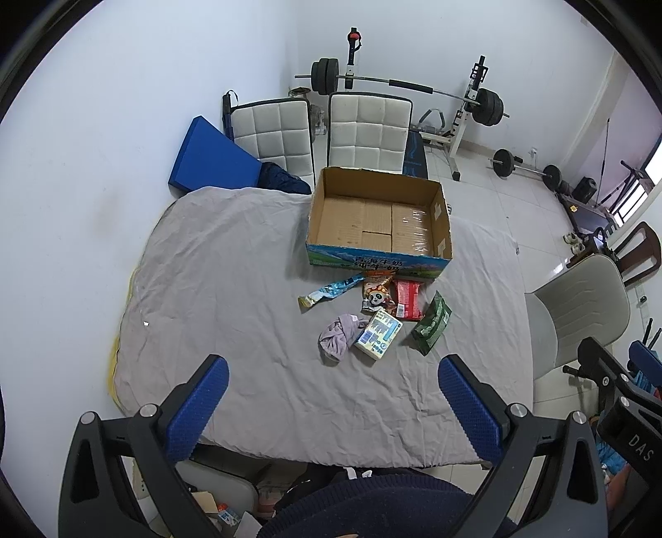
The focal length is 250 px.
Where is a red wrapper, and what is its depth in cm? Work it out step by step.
Pixel: (408, 309)
Edges: (409, 280), (409, 320)
Size in the image = 320 - 280 = 40 px
Physical size ≈ 8.4 cm
Depth = focal length * physical size / size in the image = 250 * 8.4 / 40 = 52.5 cm
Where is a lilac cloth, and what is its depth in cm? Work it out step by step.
Pixel: (341, 333)
Edges: (324, 354), (354, 315)
Size in the image = sqrt((354 - 324)^2 + (354 - 315)^2) = 49 px
Physical size ≈ 9.4 cm
Depth = focal length * physical size / size in the image = 250 * 9.4 / 49 = 48.0 cm
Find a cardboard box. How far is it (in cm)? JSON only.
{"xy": [368, 219], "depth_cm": 62.7}
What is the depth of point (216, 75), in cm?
64.2
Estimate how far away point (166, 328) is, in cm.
47.4
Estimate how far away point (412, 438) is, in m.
0.400
